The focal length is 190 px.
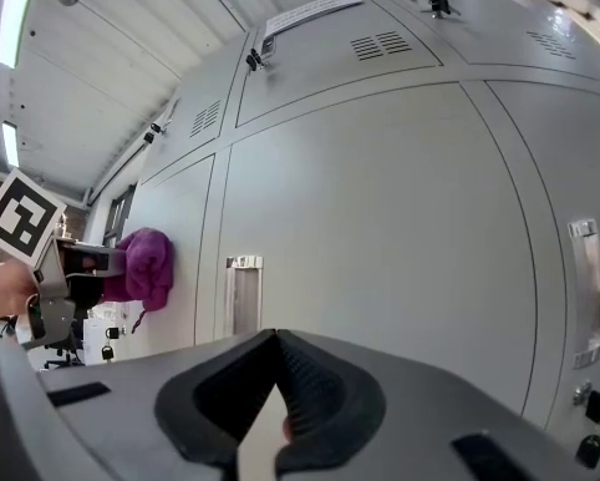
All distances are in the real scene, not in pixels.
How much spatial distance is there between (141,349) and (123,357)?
97mm

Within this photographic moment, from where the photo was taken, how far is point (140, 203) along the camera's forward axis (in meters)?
0.293

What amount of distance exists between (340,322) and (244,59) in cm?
44.1

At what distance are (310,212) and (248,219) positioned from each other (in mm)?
61

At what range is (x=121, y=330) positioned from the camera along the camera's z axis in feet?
0.803

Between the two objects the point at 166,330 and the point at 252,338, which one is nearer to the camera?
the point at 252,338

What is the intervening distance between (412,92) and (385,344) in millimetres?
207

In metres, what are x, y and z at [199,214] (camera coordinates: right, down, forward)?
(-0.118, -0.030, 0.203)

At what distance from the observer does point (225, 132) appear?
0.719 ft

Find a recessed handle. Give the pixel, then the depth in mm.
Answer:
(244, 290), 158 mm

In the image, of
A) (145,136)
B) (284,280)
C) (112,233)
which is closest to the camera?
(284,280)

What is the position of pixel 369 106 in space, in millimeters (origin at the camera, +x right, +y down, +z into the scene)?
(66, -121, 147)

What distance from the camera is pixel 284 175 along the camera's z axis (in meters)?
0.166

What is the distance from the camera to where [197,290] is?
181mm

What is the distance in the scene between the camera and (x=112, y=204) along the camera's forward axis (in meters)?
2.202

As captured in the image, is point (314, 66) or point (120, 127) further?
point (120, 127)

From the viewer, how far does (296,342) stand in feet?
0.308

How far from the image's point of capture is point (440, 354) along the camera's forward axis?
96 millimetres
